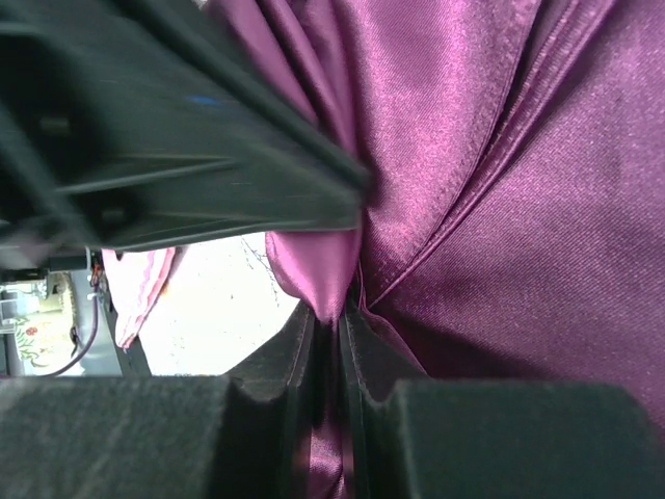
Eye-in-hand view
Query: For the surface at [639, 203] and the surface at [193, 175], whose distance to the camera is larger?
Result: the surface at [193, 175]
Query: Which one is less deep in the scene, the surface at [471, 370] or the surface at [196, 129]?
Result: the surface at [196, 129]
Query: Distance of the surface at [298, 265] from the lens?
Result: 5.0 inches
Query: If you stretched a string from the surface at [471, 370] straight to the surface at [613, 232], how long would it be?
Result: 2.1 inches
Query: Depth of the surface at [502, 77] from the viewer?
Result: 3.9 inches
